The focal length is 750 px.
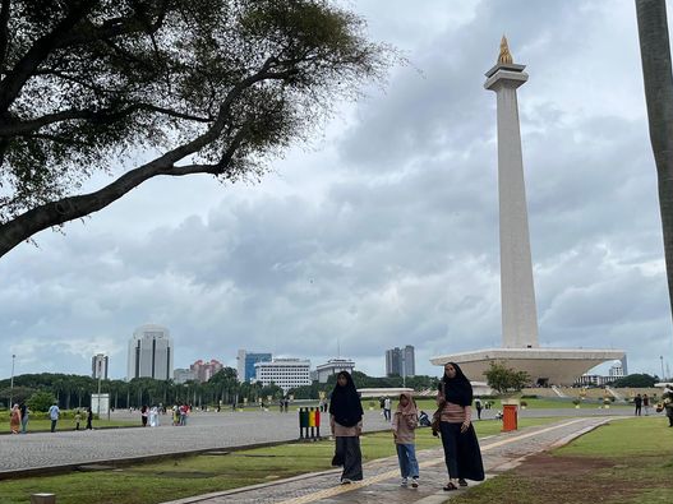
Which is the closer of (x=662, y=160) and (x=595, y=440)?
(x=662, y=160)

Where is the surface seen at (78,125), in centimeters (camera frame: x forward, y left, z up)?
(1315, 454, 222)

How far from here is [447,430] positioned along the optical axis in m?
9.85

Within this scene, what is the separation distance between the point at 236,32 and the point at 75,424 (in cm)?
3293

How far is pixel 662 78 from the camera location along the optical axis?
14.4 meters

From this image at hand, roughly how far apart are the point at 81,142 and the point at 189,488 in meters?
6.35

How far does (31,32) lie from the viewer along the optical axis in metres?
12.2

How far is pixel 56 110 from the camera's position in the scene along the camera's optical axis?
43.2 ft

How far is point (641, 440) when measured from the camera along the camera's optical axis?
1936cm

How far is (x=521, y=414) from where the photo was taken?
156 ft

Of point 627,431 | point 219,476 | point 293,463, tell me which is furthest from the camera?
point 627,431

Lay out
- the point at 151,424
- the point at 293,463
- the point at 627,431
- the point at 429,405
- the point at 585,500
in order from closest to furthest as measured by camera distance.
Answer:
the point at 585,500 → the point at 293,463 → the point at 627,431 → the point at 151,424 → the point at 429,405

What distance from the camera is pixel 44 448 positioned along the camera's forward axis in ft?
72.4

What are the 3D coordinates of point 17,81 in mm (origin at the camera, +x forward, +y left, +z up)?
(10790, 4615, 2472)

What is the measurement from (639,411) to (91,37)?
40.4m

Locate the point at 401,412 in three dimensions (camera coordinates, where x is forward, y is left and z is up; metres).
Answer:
(10.57, -0.91, -2.26)

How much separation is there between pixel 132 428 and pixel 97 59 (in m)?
29.7

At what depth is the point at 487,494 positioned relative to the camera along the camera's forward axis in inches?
360

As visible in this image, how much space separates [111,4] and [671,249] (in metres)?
10.6

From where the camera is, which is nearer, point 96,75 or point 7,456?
point 96,75

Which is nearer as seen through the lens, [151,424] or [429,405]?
[151,424]

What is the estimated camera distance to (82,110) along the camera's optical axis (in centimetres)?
1265

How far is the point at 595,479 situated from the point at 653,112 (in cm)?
726
